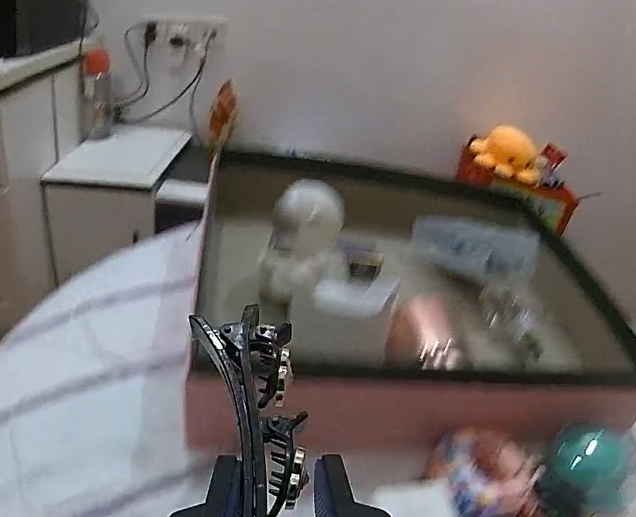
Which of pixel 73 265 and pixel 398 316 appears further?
pixel 73 265

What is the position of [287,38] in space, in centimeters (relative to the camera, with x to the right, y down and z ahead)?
(-7.2, -62.3, 124.4)

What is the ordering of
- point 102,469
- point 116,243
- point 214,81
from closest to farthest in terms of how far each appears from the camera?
1. point 102,469
2. point 116,243
3. point 214,81

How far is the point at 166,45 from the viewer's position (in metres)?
1.231

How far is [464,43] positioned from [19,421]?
4.555ft

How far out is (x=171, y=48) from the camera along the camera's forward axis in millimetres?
1238

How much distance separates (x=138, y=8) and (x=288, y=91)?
507 mm

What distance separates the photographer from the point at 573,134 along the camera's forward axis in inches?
53.58

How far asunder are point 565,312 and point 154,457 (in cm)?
31.5

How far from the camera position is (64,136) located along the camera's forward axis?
1.125m

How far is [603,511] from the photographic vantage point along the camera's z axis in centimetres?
20.8

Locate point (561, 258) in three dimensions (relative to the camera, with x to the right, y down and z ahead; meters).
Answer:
(0.201, -0.007, 0.360)

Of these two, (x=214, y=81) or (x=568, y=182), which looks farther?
(x=568, y=182)

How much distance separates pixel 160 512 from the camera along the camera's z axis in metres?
0.170

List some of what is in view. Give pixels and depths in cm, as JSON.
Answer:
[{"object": "striped white bedspread", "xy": [68, 457], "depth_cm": 18.0}, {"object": "long black hair clip", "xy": [257, 425], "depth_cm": 11.8}, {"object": "pink box", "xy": [324, 415], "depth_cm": 20.3}, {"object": "teal domed gadget", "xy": [586, 466], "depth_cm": 20.9}]

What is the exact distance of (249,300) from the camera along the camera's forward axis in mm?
300

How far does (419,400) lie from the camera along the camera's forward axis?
20.6 cm

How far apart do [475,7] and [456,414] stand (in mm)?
1315
